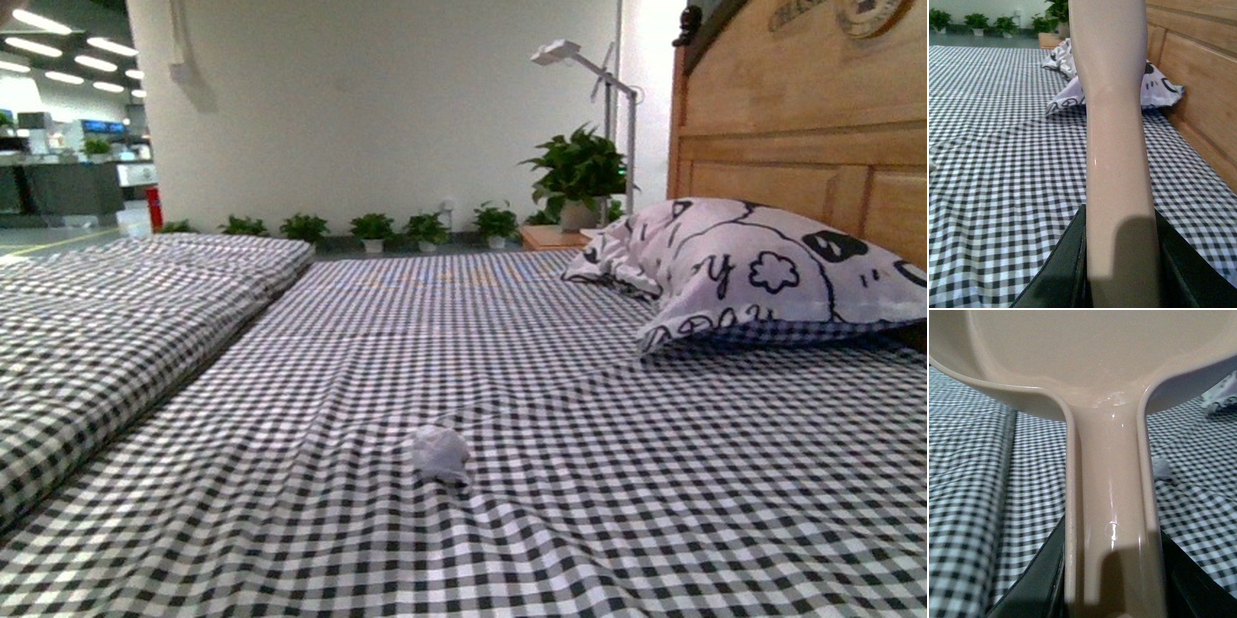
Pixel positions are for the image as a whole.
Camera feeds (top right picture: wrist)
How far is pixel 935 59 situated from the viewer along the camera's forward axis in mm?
1195

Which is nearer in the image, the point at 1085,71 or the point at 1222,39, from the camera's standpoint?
the point at 1085,71

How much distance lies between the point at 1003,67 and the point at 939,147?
26.80 inches

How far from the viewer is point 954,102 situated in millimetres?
829

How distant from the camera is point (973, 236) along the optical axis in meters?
0.409

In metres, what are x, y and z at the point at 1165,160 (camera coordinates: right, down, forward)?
(0.206, 0.017, 0.635)

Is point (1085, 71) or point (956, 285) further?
point (956, 285)

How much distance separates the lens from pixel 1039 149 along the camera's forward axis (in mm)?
631

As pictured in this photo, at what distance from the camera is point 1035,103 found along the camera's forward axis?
2.838 feet

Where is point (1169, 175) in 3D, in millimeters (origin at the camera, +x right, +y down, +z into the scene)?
(200, 51, 579)

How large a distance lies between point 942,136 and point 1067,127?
321 millimetres

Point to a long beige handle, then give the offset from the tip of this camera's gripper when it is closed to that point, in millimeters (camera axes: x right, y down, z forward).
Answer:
(1114, 128), offset (-1, -33, -7)

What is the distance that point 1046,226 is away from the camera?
43.2 cm

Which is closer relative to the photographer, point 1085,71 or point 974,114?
point 1085,71

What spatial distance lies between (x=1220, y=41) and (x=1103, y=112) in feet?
2.170

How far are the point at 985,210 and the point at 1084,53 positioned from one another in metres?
0.410

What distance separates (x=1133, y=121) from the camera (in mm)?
96

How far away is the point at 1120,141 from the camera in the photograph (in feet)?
0.296
